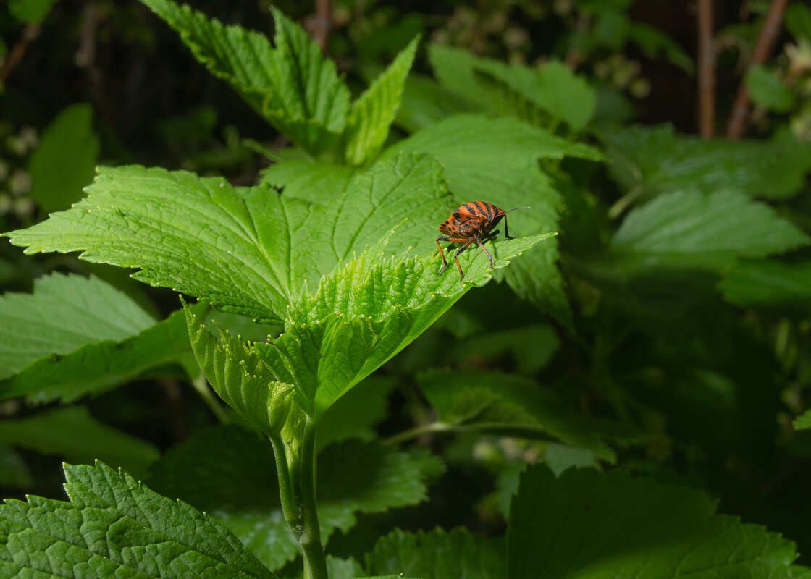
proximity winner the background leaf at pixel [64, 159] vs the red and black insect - The red and black insect.
